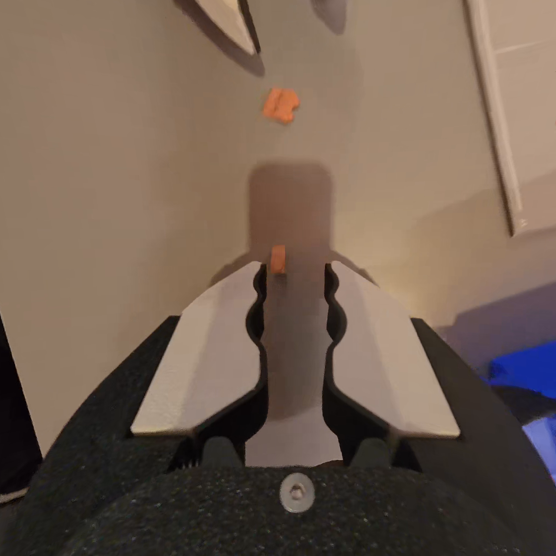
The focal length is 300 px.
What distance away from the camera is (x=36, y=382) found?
0.212 metres

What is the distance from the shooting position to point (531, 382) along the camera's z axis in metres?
0.121

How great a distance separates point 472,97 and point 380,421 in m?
0.177

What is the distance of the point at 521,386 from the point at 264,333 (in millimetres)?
130

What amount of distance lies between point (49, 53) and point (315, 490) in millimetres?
264

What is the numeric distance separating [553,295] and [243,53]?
0.721 feet

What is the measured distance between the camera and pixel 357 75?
0.541 feet

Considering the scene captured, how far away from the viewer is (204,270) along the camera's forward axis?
18.8 cm

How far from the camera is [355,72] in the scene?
0.165m

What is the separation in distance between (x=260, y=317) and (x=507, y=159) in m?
0.156

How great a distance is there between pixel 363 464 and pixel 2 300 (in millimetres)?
254

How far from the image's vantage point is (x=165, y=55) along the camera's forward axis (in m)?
0.182

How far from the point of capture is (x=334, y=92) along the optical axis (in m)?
0.168

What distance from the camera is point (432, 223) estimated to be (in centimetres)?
16.3

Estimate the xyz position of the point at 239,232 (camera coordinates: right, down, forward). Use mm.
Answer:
(-22, -27, 182)

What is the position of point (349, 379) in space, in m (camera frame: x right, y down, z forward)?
(0.018, 0.026, 0.072)

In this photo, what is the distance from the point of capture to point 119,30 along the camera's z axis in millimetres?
185

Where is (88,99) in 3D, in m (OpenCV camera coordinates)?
(-0.112, -0.107, 0.192)
